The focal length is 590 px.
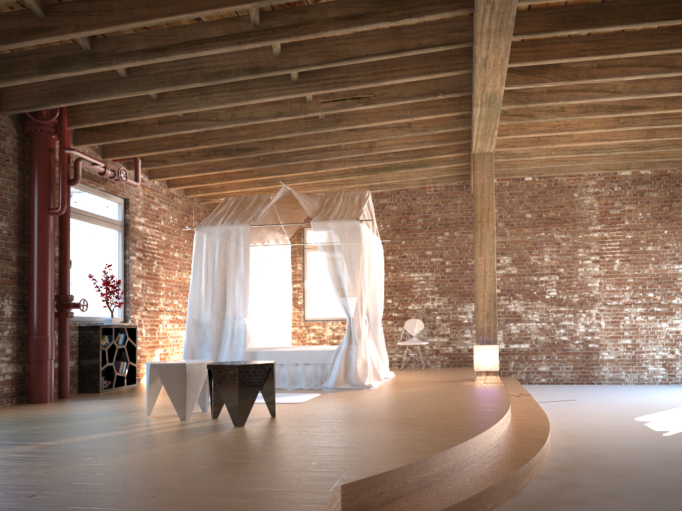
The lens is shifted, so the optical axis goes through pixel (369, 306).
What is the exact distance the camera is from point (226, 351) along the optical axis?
7522 millimetres

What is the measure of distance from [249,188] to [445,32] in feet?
17.7

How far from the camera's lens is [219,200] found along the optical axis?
423 inches

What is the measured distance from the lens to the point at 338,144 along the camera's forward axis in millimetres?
8034

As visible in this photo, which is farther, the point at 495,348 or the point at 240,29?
the point at 495,348

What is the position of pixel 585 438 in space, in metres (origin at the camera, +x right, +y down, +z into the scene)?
(2.01, 1.23, 5.48)

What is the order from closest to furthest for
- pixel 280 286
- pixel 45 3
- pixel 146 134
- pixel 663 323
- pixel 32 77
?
pixel 45 3 < pixel 32 77 < pixel 146 134 < pixel 280 286 < pixel 663 323

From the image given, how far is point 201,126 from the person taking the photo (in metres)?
7.07

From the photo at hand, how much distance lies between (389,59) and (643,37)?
2.49 meters

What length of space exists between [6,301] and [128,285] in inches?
91.2

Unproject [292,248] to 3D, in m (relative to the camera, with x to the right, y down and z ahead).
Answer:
(-1.48, -1.10, 11.17)

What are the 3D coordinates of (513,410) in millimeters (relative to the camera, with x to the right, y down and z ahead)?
(1546, 1124, 6307)

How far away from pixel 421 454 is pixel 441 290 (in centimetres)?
732

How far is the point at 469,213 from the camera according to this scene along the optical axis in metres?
10.6

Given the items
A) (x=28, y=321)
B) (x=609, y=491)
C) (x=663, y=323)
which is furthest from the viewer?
(x=663, y=323)

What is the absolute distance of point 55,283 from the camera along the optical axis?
697 cm

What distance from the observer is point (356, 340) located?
24.0 ft

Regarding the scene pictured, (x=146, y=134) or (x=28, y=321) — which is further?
(x=146, y=134)

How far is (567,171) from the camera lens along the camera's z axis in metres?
10.3

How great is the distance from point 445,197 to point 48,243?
6628 millimetres

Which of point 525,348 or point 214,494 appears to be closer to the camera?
point 214,494

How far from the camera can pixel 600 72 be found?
6334 mm

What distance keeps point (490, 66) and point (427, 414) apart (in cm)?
319
